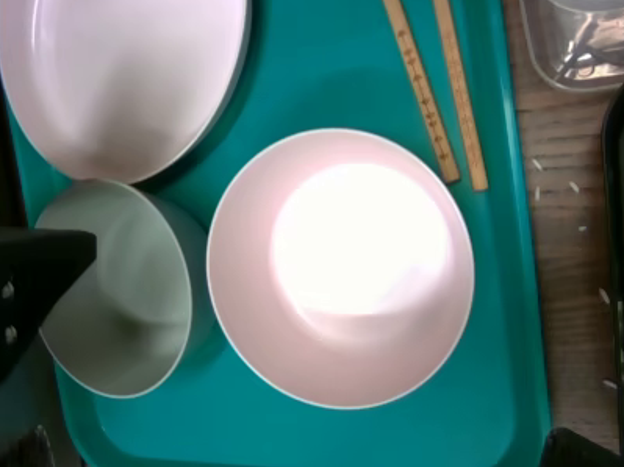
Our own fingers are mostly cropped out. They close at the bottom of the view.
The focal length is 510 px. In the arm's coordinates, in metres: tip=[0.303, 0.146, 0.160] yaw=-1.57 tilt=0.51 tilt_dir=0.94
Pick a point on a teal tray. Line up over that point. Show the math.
Teal tray: pixel (430, 456)
Spot straight below the gripper: (432, 300)
Gap right in the picture ≈ 0.001 m
Gap up in the picture ≈ -0.081 m
Picture right, in the arm's axes = (cos(yaw), sin(yaw)) = (cos(-1.57), sin(-1.57)) = (0.001, -1.000)
Picture up, in the arm's axes = (-sin(yaw), cos(yaw)) = (1.000, 0.001)
Move = gap right × picture right + gap up × picture up = 0.001 × (0.001, -1.000) + (-0.081) × (1.000, 0.001) = (-0.081, -0.001) m
Target = tip + move = (0.303, 0.146) + (-0.081, -0.001) = (0.222, 0.145) m
Distance to move = √((-0.081)² + (-0.001)²) = 0.081 m
Lined up to begin with (within 0.02 m)? 0.081 ≥ 0.02, so no
